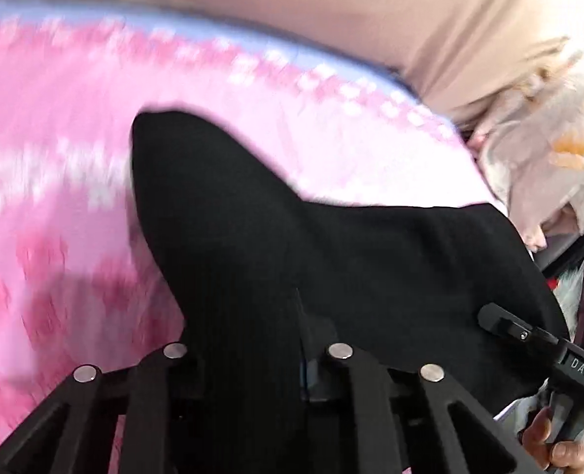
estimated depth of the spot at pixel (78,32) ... 279 mm
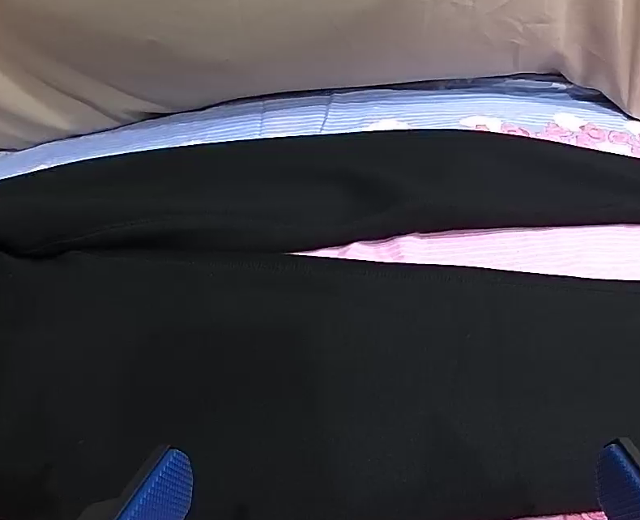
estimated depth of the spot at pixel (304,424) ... 195 mm
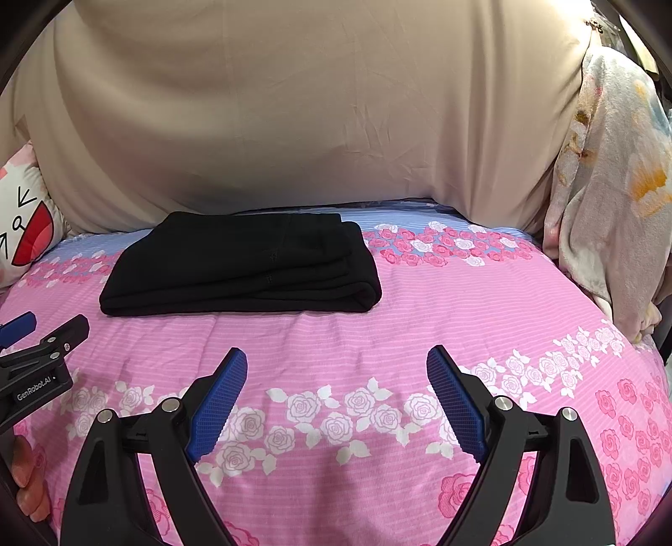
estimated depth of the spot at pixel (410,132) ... 342 mm
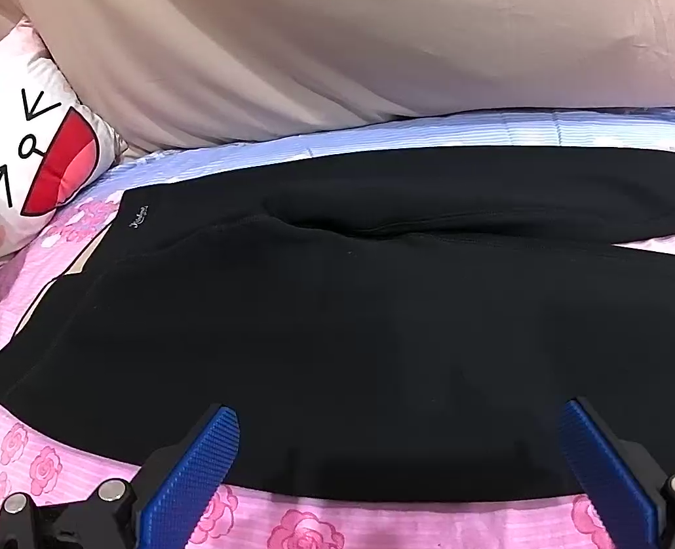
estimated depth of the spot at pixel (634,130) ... 389 mm
